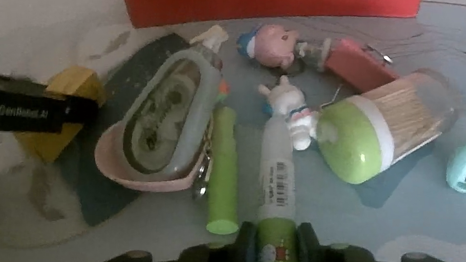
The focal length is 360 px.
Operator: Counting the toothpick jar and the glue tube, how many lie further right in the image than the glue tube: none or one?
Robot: One
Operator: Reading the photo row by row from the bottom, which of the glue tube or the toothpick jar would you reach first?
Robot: The glue tube
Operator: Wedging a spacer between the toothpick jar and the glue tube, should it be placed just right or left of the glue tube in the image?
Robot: Right
